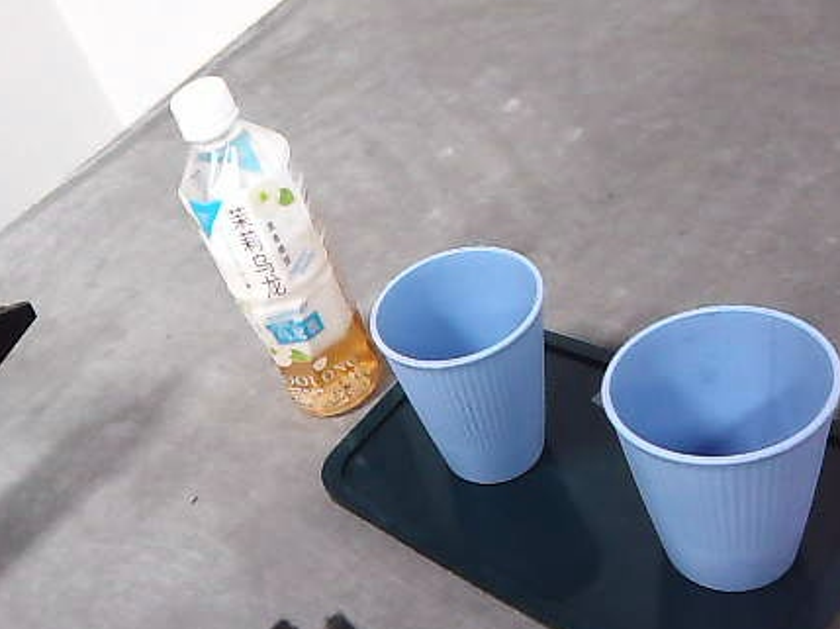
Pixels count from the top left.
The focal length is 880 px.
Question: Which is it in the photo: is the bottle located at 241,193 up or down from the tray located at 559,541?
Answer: up

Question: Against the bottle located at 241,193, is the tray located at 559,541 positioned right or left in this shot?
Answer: right

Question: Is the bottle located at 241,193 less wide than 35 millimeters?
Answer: no

